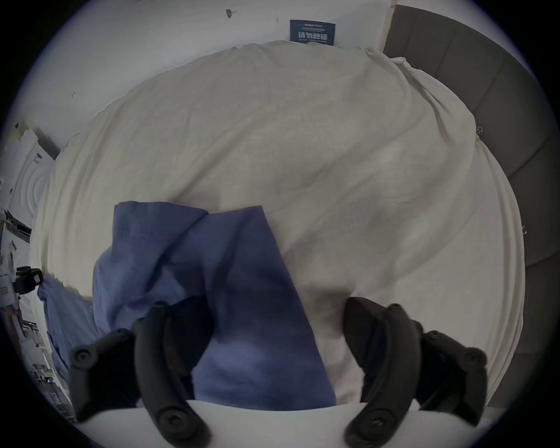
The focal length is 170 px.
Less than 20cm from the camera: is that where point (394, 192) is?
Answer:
yes
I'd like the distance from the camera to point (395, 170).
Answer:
about 11.0cm
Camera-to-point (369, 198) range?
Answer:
about 10.5cm
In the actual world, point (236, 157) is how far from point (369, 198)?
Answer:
about 10.8cm
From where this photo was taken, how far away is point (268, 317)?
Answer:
about 8.9cm
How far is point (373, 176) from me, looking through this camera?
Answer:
about 11.0cm
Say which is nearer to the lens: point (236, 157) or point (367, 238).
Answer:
point (367, 238)
